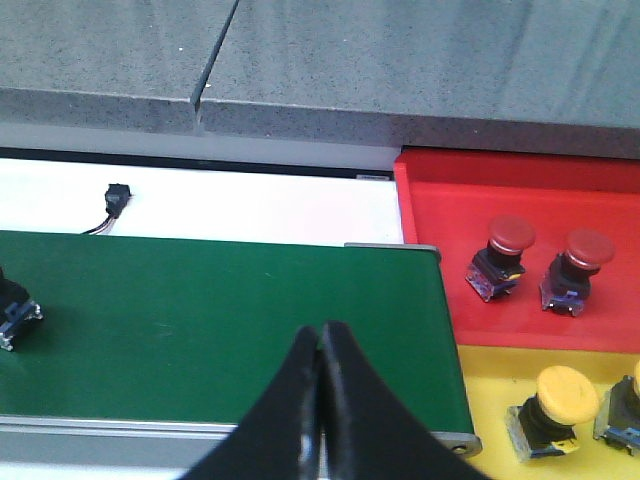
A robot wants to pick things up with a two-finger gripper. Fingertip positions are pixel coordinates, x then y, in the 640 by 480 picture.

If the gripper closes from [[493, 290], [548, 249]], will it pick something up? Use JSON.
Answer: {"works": false, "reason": "blocked"}

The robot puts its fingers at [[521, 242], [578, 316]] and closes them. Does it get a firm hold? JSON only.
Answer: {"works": false, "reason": "finger_hits_object"}

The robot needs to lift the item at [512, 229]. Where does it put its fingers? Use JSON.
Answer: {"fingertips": [[468, 239], [536, 267]]}

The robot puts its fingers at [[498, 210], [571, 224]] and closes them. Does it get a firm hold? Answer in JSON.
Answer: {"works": false, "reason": "misses"}

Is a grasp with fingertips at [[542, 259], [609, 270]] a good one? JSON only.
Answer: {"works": true}

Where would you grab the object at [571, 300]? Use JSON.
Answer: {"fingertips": [[542, 250], [611, 286]]}

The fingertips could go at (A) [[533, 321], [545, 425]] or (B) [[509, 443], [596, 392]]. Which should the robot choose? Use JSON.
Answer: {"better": "B", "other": "finger_hits_object"}

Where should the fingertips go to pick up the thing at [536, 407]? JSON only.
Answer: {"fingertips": [[512, 381], [594, 448]]}

